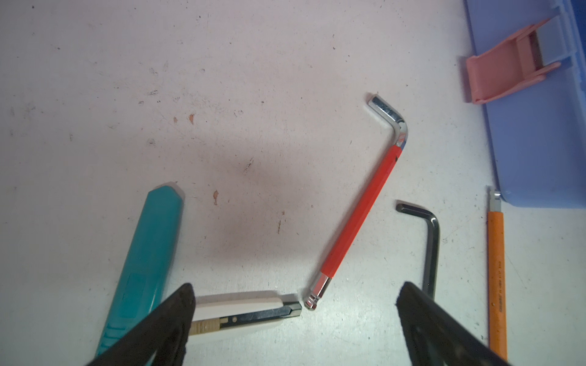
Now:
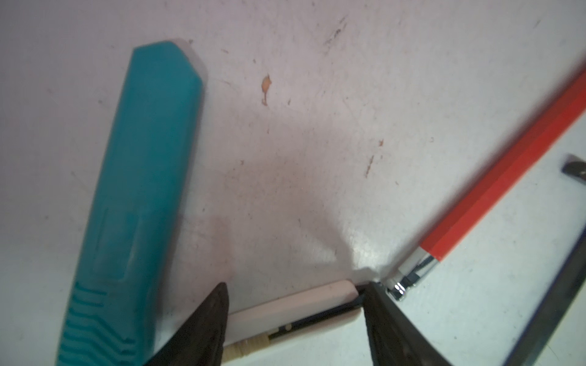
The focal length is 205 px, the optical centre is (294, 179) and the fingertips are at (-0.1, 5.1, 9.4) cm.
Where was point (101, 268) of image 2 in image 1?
[123, 313]
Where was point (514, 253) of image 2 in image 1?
[387, 266]
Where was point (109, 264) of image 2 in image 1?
[127, 310]
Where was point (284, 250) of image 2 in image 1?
[235, 288]
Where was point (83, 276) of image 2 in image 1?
[111, 320]
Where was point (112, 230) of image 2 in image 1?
[131, 288]
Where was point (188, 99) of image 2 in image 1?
[175, 209]
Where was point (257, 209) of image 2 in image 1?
[216, 263]
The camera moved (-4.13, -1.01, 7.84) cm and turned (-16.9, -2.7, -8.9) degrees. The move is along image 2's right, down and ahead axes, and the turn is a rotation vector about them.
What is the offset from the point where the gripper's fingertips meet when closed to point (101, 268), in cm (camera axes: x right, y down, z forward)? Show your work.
Match in image 1: (123, 313)
Lens distortion: small, but non-square pixels can throw off triangulation
Depth by eye ≈ 7.6 cm
Right of the camera ≈ -7.2 cm
Down from the camera ≈ 3.1 cm
From the fingertips = (right, down, depth) - fingertips = (-7.2, 3.1, 7.6) - (-0.1, 5.1, 9.4) = (-7.1, -2.0, -1.8) cm
Between the fingers? no
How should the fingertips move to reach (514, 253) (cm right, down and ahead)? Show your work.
Match in image 1: (387, 266)
Lens distortion: small
Corrected for the turn = (387, 266) rotated by (16.9, 2.7, 8.9) degrees = (381, 215)
Shift in x = 381 - 514 = -133 px
Pixels from centre = 381 - 294 = 87 px
Depth = (focal length × move right - pixels from centre × move ahead) / shift = (205 × (-4.13) - 87 × 7.84) / (-133) = (-846.65 - 682.08) / (-133) = -1528.73 / (-133) = 11.5 cm
Right of the camera ≈ 12.3 cm
Down from the camera ≈ 3.9 cm
From the fingertips = (right, down, depth) - fingertips = (12.3, 3.9, 11.5) - (-0.1, 5.1, 9.4) = (12.4, -1.2, 2.1) cm
Between the fingers? no
